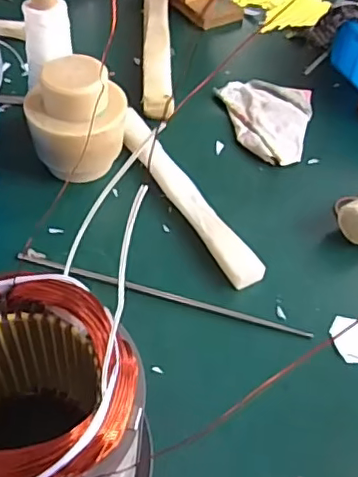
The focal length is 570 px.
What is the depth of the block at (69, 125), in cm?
65.3
